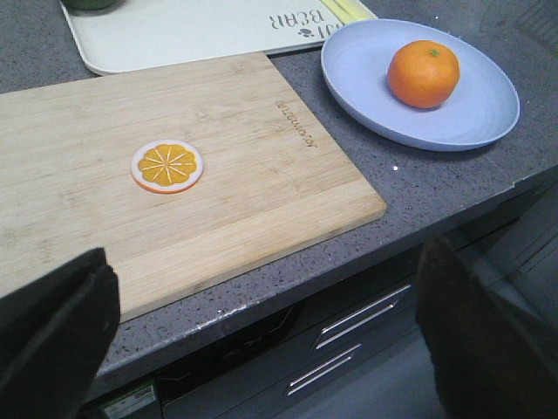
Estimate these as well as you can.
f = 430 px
how far away is the spot at <67, 145> from the camera in this shot
Answer in inches. No need to be exact.
=> Roughly 14 inches
Would you say the spot at <111, 85> or the spot at <54, 374> is farther from the camera?
=> The spot at <111, 85>
Give me the range from the camera to the spot at <540, 152>. Answer in inches. No need to be exact.
=> Roughly 18 inches
Report the point-to-point distance between the spot at <156, 338> and the spot at <111, 85>. Answer in inches. No need to be exact.
=> Roughly 10 inches
Can you tell me whether the spot at <477, 87> or the spot at <156, 338> is closer to the camera?
=> The spot at <156, 338>
Work out how far the spot at <131, 14> is from the camera's viewpoint. Answer in inches. No need to be exact.
=> Roughly 20 inches
